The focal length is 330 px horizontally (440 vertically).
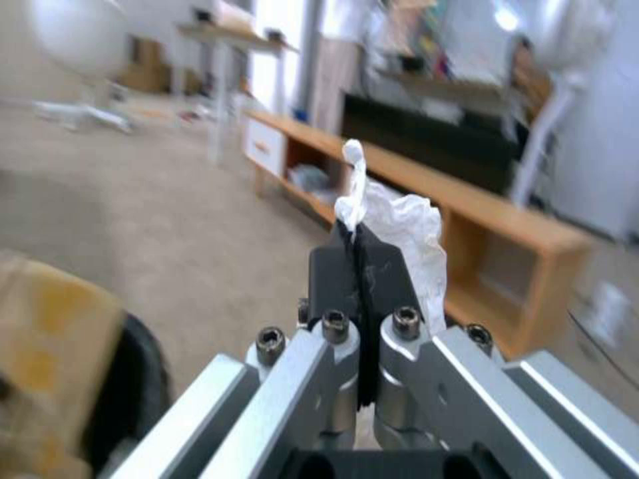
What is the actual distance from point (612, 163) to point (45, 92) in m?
4.830

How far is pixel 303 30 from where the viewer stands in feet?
11.281

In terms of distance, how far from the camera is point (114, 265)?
1.140 meters

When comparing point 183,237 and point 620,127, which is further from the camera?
point 620,127

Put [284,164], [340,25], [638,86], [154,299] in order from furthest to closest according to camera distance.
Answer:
[638,86]
[340,25]
[284,164]
[154,299]

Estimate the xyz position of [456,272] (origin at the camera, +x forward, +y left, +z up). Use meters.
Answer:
(1.103, -0.469, -0.086)

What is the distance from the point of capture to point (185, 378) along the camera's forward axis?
800mm

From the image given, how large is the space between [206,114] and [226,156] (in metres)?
1.531

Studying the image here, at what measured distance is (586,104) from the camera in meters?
2.906

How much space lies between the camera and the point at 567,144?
3.045 m

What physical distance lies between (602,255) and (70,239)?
327.5 centimetres

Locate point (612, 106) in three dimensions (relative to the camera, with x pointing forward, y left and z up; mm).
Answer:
(2777, -2523, 855)

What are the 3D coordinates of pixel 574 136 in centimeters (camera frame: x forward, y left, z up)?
(299.6, -237.4, 72.0)

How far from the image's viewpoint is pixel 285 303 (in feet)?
3.767

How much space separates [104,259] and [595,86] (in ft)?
12.408

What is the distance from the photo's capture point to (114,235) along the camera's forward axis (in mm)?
1310

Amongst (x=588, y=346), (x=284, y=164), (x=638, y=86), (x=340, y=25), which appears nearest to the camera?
(x=588, y=346)

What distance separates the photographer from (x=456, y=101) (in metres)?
2.638

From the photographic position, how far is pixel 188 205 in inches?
66.75

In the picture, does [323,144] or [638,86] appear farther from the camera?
[638,86]

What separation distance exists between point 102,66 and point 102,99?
0.452 metres

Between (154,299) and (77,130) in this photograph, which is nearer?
(154,299)

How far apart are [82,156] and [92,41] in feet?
2.697
